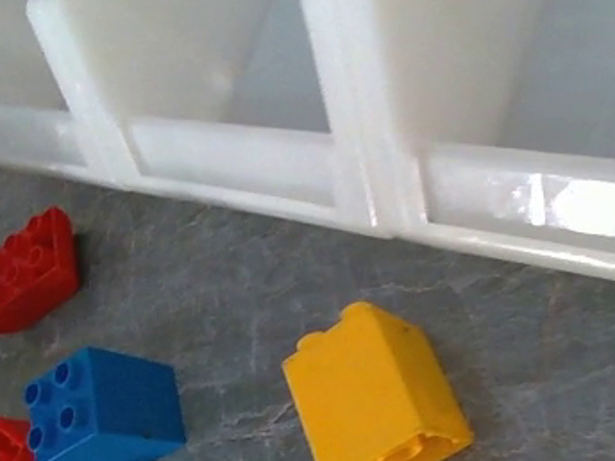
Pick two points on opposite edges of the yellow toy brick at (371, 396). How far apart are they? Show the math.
Actual span: about 4.2 cm
Edge pixels: (304, 429), (438, 365)
Span in the image = sqrt((438 - 304)^2 + (429 - 365)^2) = 148 px
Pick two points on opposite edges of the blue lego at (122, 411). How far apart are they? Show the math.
Actual span: about 4.9 cm
Edge pixels: (29, 411), (179, 411)
Span in the image = 179 - 29 = 150 px
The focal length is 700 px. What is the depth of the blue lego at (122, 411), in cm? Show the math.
Distance = focal length * actual span / span in the image = 700 * 4.9 / 150 = 22.9 cm
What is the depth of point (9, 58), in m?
0.32
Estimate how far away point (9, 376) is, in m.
0.32
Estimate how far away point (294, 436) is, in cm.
22.6
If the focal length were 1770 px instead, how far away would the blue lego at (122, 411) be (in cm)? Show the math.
Distance = focal length * actual span / span in the image = 1770 * 4.9 / 150 = 57.8 cm
